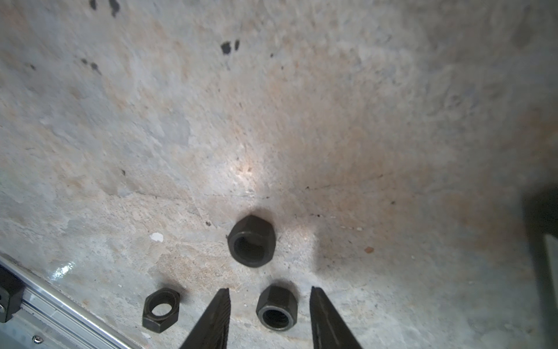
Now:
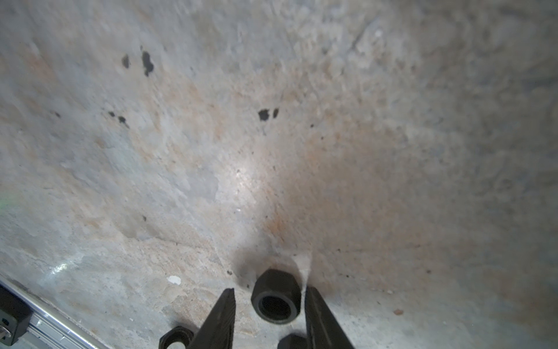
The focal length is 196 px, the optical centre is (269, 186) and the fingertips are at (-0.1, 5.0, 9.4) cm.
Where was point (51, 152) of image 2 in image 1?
[29, 109]
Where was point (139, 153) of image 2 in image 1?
[113, 101]
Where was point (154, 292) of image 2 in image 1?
[139, 252]
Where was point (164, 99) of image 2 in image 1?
[131, 40]
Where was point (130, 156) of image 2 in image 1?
[104, 105]
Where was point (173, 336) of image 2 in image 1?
[158, 297]
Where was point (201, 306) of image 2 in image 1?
[185, 263]
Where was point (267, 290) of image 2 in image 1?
[241, 231]
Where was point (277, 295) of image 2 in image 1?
[250, 238]
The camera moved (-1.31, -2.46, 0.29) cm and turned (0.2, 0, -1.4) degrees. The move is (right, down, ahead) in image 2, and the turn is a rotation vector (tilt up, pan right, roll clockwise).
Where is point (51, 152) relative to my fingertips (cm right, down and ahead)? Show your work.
Same point in image 1: (29, 109)
Lens distortion: small
With the camera's turn undone = (29, 109) rotated by (-0.2, 0, 1.4) degrees = (31, 104)
Shift in y = 104 - 152 = -48 px
Pixels from centre = 104 - 186 = -82 px
Depth = (focal length * move down - pixels from centre * move ahead) / shift = (196 * (-2.46) - (-82) * 0.29) / (-48) = (-482.16 - (-23.78)) / (-48) = -458.38 / (-48) = 9.5 cm
Right of the camera = (x - centre x) * depth / focal length = (51 - 269) * 9.5 / 196 = -10.6 cm
Down from the camera = (y - centre y) * depth / focal length = (152 - 186) * 9.5 / 196 = -1.6 cm
From the fingertips = (right, down, depth) - fingertips = (-10.6, -1.6, 9.5) - (-0.1, 5.0, 9.4) = (-10.5, -6.6, 0.1) cm
Is that point where the fingertips would close? no
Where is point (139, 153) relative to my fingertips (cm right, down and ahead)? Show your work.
Same point in image 1: (113, 101)
Lens distortion: small
With the camera's turn undone = (113, 101) rotated by (-0.2, 0, 1.4) degrees = (115, 98)
Shift in y = 98 - 153 = -55 px
Pixels from centre = 98 - 186 = -88 px
Depth = (focal length * move down - pixels from centre * move ahead) / shift = (196 * (-2.46) - (-88) * 0.29) / (-55) = (-482.16 - (-25.52)) / (-55) = -456.64 / (-55) = 8.3 cm
Right of the camera = (x - centre x) * depth / focal length = (139 - 269) * 8.3 / 196 = -5.5 cm
Down from the camera = (y - centre y) * depth / focal length = (153 - 186) * 8.3 / 196 = -1.4 cm
From the fingertips = (right, down, depth) - fingertips = (-5.5, -1.4, 8.3) - (-0.1, 5.0, 9.4) = (-5.4, -6.4, -1.1) cm
Is that point where the fingertips would close? no
